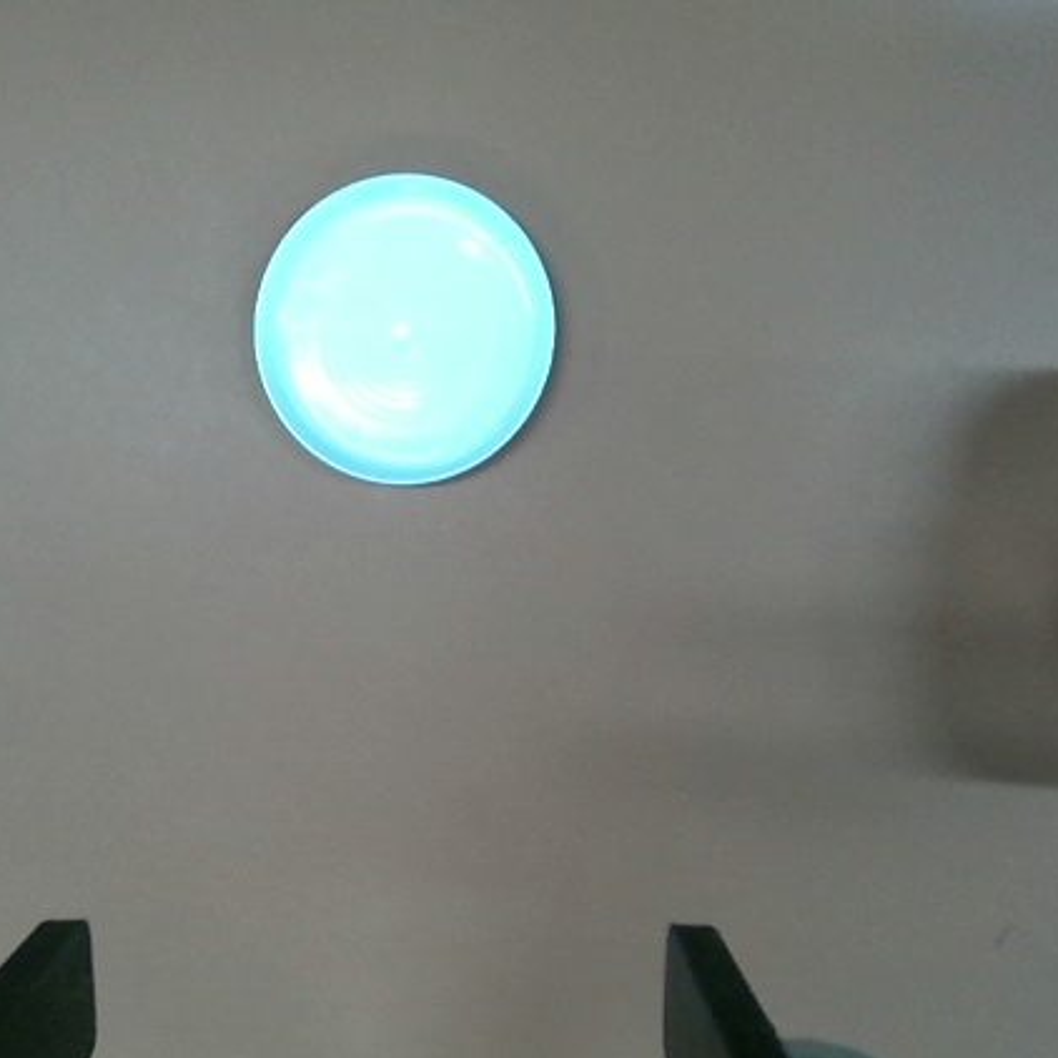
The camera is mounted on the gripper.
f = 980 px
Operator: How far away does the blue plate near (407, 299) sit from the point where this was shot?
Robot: approx. 60.5cm
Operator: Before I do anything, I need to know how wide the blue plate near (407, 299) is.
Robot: approx. 18.6cm
